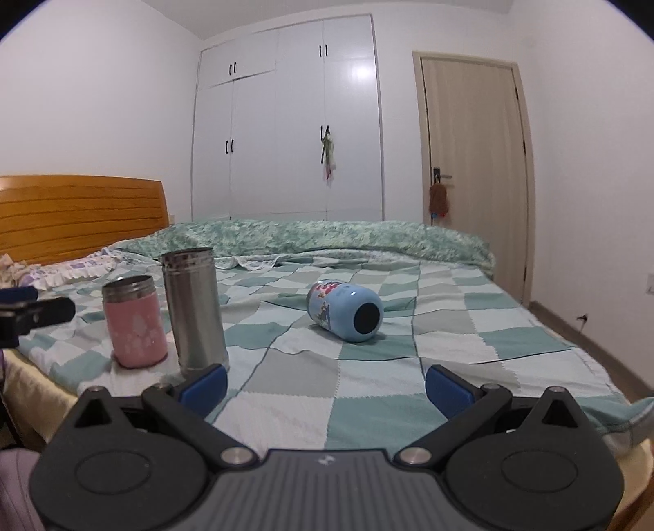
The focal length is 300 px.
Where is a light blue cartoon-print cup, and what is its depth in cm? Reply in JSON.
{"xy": [346, 311], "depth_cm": 41.6}
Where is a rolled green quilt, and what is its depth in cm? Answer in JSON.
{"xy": [328, 239], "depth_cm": 115.9}
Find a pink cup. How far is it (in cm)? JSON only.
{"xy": [135, 322], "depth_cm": 32.3}
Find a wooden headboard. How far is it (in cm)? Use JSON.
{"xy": [77, 212], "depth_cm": 130.3}
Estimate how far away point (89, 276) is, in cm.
103.6
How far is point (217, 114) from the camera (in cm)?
232.4
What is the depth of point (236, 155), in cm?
237.7
